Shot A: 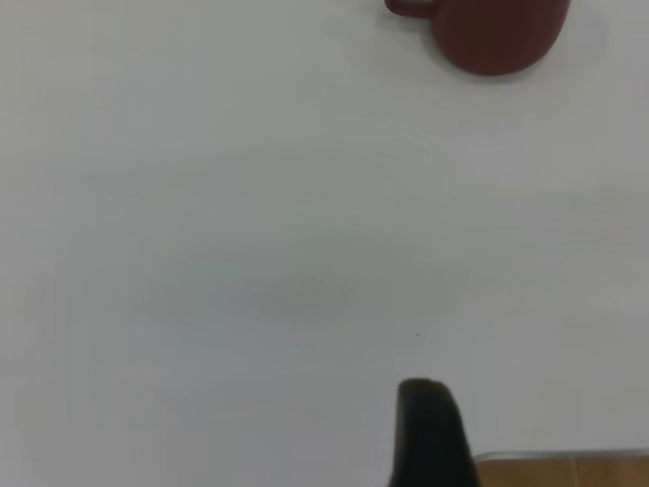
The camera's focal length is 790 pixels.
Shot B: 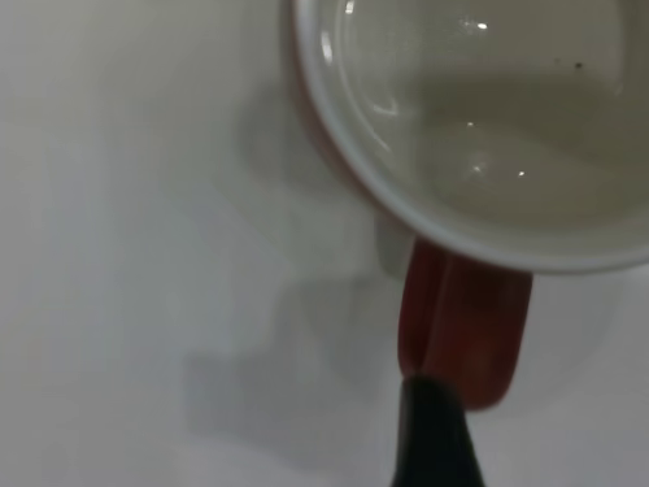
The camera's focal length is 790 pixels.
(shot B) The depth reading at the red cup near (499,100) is 20.8 centimeters.
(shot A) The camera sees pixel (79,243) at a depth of 51.6 centimeters.
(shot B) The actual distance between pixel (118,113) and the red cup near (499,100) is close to 10.3 centimeters.
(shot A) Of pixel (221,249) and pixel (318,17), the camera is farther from pixel (318,17).
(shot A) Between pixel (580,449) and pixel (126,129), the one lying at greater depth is pixel (126,129).
